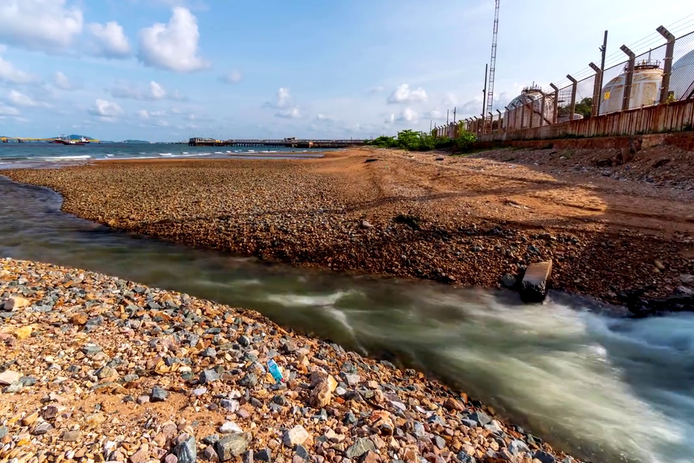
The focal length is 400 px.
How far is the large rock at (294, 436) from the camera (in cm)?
290.4
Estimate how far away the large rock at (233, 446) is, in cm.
268.9
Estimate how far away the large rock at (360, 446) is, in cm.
287.1
